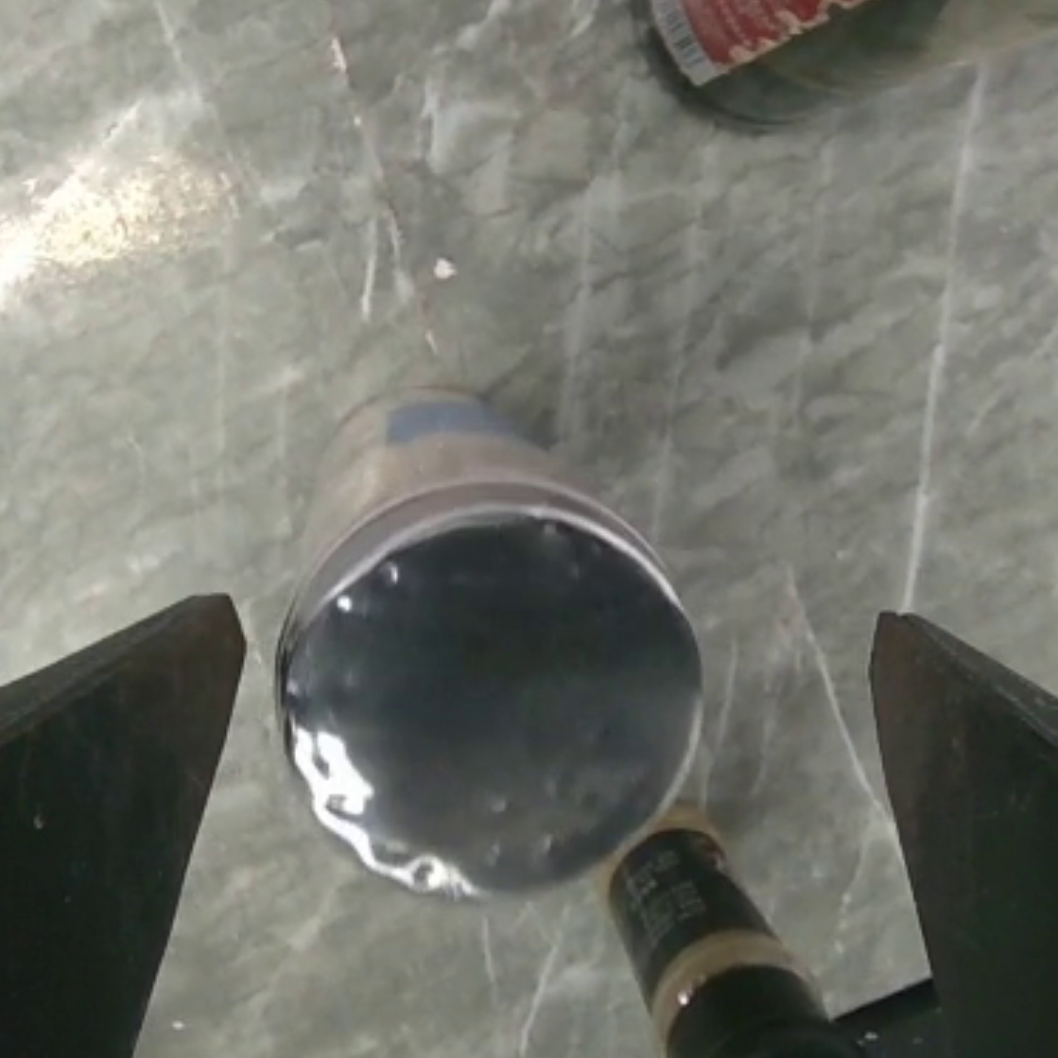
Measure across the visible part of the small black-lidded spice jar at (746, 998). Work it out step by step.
Actual span ~ 3.6 cm
Opposite edges: (654, 1027), (808, 979)
Apparent span = sqrt((808 - 654)**2 + (1027 - 979)**2) = 161 px
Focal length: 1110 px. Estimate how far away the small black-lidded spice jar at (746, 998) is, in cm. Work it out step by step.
Distance from the camera = focal length * actual span / apparent span = 1110 * 3.6 / 161 = 24.8 cm
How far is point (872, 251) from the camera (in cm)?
30.2
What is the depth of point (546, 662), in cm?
14.7
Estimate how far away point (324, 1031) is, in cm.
31.3
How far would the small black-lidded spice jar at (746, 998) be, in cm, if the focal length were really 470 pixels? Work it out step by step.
Distance from the camera = focal length * actual span / apparent span = 470 * 3.6 / 161 = 10.5 cm
